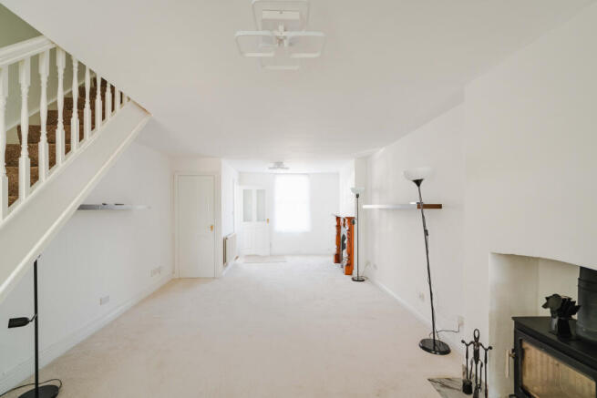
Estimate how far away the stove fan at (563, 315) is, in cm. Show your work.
Endpoints: (567, 296), (556, 335)
True size: about 22.2 cm
Apparent size = sqrt((567 - 556)^2 + (335 - 296)^2) = 41 px
Focal length: about 270 px
Depth = focal length * true size / apparent size = 270 * 22.2 / 41 = 146.2 cm
